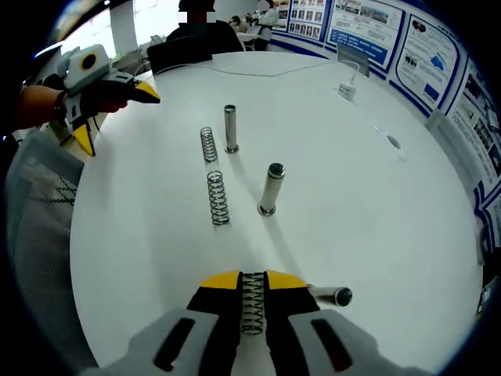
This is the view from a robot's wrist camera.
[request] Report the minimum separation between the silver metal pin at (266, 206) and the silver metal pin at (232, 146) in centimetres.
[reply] 7.4
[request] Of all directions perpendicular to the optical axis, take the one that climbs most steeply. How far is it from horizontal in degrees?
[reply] 33
